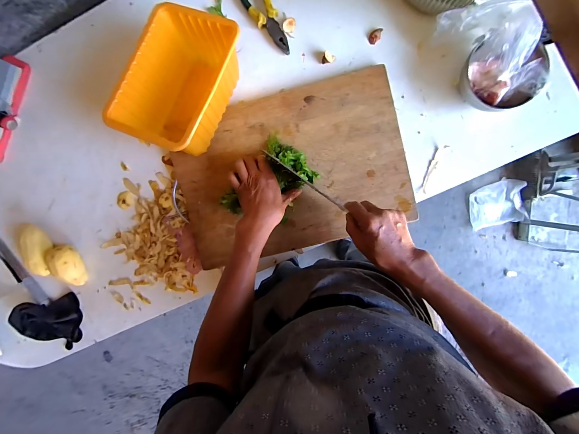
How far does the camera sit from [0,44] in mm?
553

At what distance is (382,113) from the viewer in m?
0.54

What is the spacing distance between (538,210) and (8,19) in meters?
2.03

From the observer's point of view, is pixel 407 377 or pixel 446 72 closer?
pixel 407 377

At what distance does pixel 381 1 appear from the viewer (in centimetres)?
52.7

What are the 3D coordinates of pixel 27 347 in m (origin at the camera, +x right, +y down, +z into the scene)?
(-0.682, 0.341, 0.667)

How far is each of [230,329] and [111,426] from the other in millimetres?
1929

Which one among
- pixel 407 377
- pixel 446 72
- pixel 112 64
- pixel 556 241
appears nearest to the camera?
pixel 407 377

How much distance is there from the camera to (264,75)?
567 millimetres

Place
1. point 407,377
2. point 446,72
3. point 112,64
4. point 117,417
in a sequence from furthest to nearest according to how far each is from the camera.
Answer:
point 117,417, point 112,64, point 446,72, point 407,377

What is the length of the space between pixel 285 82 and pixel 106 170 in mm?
461

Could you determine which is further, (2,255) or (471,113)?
(2,255)

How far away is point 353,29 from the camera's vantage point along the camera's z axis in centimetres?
53.7

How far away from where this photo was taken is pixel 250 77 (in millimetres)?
570

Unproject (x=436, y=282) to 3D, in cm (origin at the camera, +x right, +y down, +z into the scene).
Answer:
(21.6, 9.7, 37.5)

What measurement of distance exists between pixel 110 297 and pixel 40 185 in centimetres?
31.9

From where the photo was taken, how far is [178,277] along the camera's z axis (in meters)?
0.61

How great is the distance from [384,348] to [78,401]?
2.20 metres

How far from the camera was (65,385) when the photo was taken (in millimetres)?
1590

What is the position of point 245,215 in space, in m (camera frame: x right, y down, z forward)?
(-0.075, -0.002, 0.442)

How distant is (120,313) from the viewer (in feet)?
2.06

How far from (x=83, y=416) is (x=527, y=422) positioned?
2300 millimetres

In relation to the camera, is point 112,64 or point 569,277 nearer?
point 112,64
